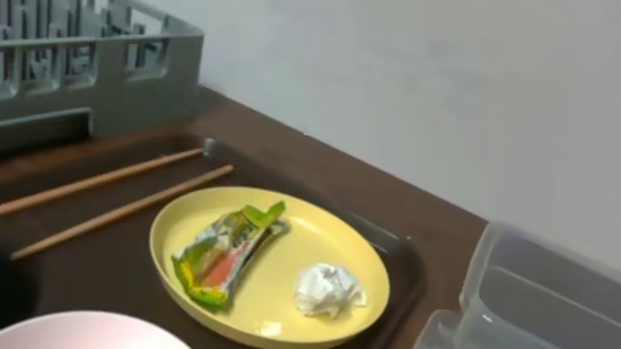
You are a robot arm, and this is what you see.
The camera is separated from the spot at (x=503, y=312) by 36.5 cm.
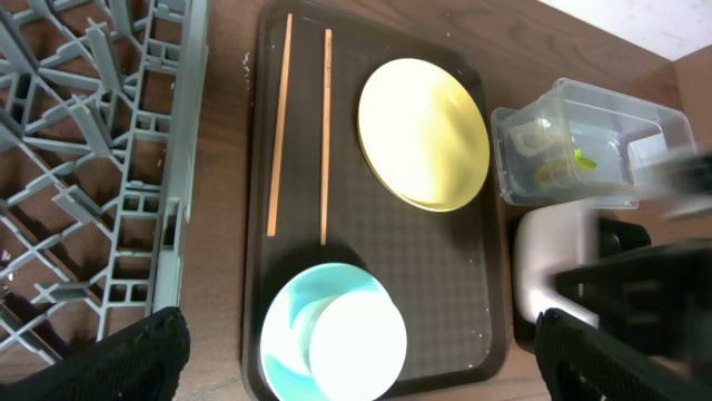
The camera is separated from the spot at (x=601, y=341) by 7.3 cm.
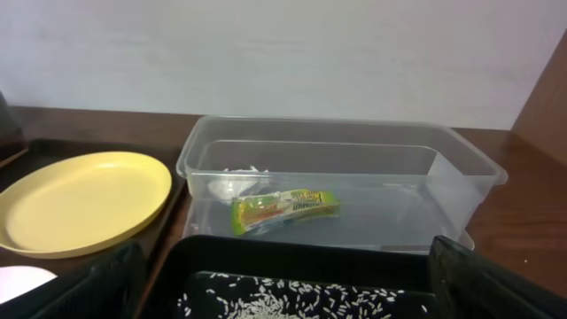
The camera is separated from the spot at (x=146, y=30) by 52.3 cm.
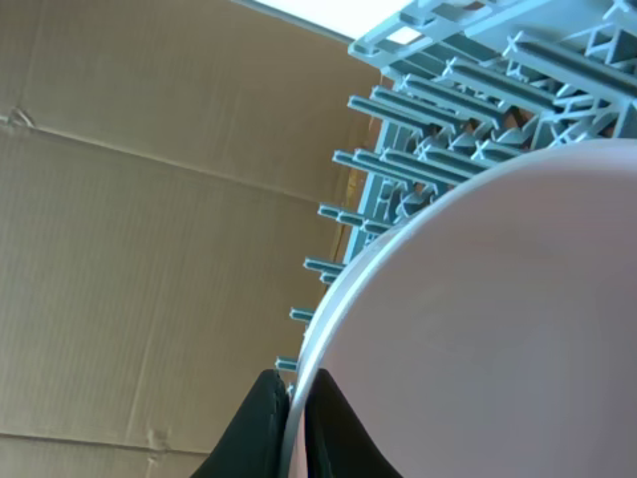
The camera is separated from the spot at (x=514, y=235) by 11.1 cm.
